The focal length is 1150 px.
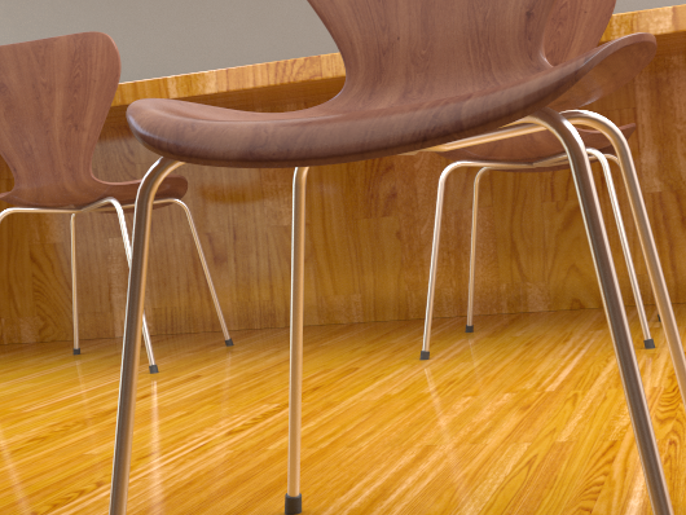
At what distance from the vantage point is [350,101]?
1.04 metres

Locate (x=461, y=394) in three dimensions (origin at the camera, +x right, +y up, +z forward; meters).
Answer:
(0.18, -0.21, 1.72)

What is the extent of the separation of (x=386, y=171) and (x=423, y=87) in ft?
5.87

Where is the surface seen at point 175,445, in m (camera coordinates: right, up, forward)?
(-0.23, -0.25, 1.55)

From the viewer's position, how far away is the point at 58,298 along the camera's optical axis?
3.14 metres

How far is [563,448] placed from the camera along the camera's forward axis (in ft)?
4.27

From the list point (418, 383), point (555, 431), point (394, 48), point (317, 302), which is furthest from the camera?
point (317, 302)

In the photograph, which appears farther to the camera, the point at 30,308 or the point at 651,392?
the point at 30,308

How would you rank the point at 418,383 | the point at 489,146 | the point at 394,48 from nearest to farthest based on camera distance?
the point at 394,48
the point at 418,383
the point at 489,146

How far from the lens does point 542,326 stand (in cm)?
242

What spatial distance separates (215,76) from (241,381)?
0.71 metres

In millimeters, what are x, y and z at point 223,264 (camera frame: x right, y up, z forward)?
(-308, -19, 2970)

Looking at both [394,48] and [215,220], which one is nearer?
[394,48]

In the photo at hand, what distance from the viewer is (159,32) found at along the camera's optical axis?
3.03 m

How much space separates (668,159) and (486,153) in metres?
0.67

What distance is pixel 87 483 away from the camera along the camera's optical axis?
1374mm

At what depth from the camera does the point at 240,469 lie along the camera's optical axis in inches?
53.8

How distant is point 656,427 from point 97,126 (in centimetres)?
138

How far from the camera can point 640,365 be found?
181 centimetres

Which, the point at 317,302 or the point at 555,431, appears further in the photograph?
the point at 317,302

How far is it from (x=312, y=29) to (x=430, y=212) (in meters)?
0.56

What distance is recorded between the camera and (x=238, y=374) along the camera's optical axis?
7.09 ft

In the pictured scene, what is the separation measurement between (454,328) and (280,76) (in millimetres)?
672
